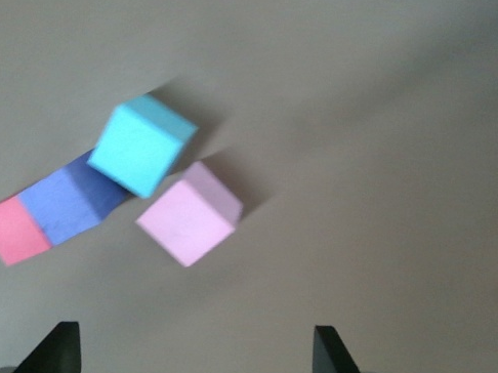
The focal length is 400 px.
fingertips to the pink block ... 1.8 centimeters to the left, 3.0 centimeters up, 18.1 centimeters forward
